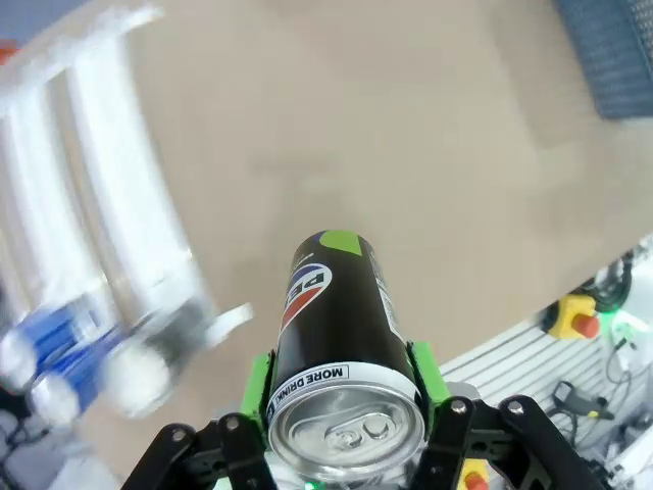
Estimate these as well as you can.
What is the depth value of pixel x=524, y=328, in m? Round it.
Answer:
0.59
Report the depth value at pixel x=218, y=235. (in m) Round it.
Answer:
0.37
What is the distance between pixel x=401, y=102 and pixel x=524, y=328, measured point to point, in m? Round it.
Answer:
0.45
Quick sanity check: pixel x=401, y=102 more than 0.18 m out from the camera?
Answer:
Yep.
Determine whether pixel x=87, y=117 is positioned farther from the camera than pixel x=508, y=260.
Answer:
Nope.
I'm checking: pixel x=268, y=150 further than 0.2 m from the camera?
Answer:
Yep.
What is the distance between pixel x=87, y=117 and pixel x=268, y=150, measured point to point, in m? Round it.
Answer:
0.22
